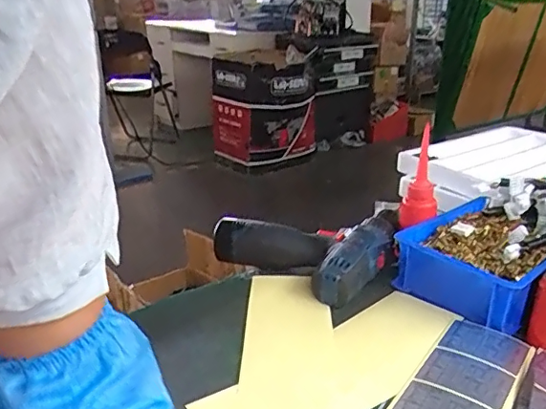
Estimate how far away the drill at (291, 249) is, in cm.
65.6
